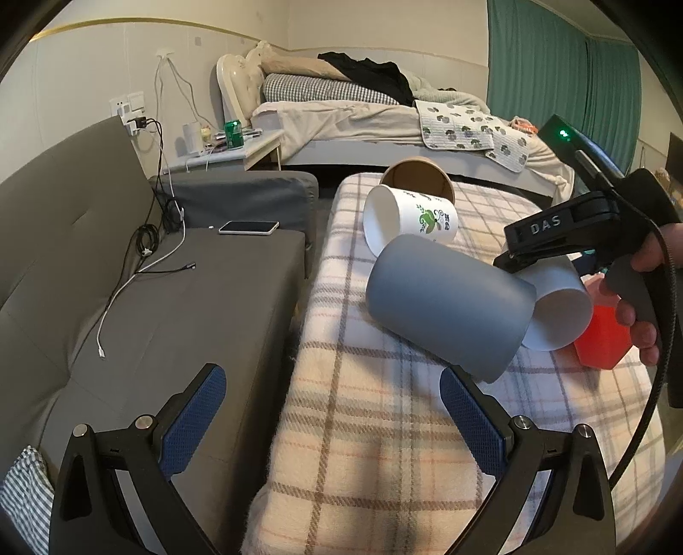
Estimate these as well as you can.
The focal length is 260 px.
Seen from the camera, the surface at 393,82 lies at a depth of 1.134m.
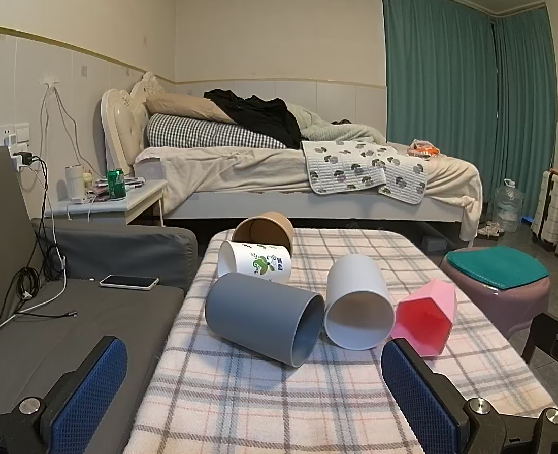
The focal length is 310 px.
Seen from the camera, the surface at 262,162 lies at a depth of 1.535m.
